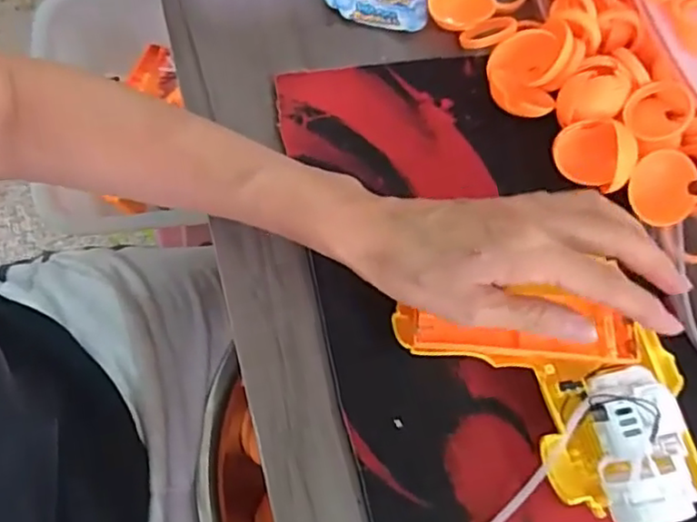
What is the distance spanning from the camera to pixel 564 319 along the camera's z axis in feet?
1.022

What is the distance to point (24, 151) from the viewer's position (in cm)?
29.4

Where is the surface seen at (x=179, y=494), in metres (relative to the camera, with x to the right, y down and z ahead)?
(-0.127, 0.174, 0.453)

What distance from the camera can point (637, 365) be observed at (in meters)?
0.336

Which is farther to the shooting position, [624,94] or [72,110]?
[624,94]

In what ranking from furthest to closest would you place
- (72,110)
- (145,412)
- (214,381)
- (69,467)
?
(214,381)
(145,412)
(69,467)
(72,110)

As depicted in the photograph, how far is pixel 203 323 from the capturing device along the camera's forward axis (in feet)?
1.620

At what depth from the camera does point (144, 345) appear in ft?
1.473

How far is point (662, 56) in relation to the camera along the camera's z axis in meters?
0.395

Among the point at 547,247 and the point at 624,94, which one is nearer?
the point at 547,247

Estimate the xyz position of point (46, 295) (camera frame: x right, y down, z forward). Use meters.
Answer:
(-0.223, 0.026, 0.433)

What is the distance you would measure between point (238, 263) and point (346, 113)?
4.83 inches

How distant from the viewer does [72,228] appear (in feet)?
1.847

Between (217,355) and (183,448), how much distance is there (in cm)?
7.7

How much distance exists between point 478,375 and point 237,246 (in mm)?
153

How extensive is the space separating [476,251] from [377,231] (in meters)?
0.046

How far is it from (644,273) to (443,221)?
10.4 centimetres

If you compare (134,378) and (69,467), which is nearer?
(69,467)

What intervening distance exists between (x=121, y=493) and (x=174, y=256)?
217 millimetres

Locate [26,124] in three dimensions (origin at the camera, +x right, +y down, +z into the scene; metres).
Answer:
(-0.159, -0.067, 0.284)

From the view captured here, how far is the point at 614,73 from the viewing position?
380 millimetres

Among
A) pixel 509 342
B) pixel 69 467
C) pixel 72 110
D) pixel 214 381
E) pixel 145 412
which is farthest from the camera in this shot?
pixel 214 381

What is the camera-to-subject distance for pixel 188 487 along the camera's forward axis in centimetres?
46.1
